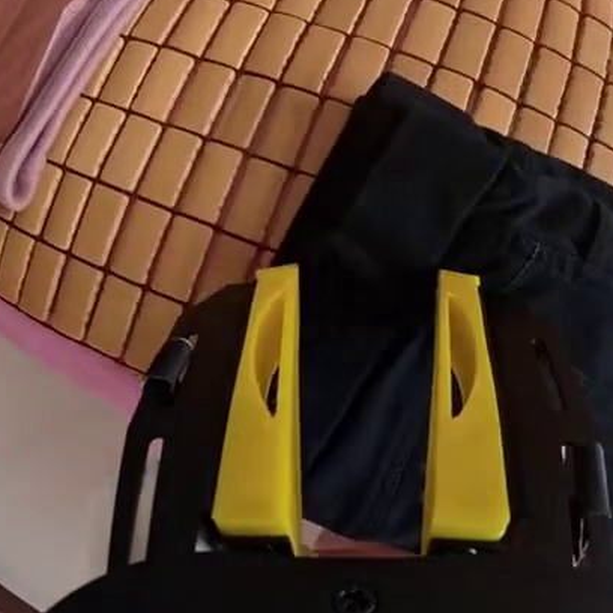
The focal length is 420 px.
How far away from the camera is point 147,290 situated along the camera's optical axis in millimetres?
199

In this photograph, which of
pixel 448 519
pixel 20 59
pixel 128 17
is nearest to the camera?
pixel 448 519

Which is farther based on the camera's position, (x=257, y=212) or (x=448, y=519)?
(x=257, y=212)

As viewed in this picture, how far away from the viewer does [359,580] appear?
0.051 meters

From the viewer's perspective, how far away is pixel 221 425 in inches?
3.12

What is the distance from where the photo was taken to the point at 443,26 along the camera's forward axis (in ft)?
0.591

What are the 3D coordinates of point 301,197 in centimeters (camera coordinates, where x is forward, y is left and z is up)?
(19.2, 0.3, 5.0)

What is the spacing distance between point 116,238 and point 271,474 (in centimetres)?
16.7

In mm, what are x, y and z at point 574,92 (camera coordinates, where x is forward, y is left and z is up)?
(177, -141, 114)

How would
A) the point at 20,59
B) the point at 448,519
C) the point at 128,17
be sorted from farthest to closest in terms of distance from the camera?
the point at 128,17 > the point at 20,59 > the point at 448,519

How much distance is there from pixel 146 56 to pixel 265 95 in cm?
7.1

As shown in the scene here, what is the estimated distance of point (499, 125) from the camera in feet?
0.593

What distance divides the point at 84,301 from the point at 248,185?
0.101 metres

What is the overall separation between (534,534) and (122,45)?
264 millimetres

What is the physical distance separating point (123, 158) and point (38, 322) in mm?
97

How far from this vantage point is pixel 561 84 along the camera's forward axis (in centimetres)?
17.7

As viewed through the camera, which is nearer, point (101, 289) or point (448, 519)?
point (448, 519)

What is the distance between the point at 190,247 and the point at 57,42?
13.4cm

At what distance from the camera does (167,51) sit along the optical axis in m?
0.192

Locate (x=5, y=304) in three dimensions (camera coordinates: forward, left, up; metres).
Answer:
(0.206, 0.169, -0.002)

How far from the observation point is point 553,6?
17.4cm

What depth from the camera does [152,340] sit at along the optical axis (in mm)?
200

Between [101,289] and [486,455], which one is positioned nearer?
[486,455]
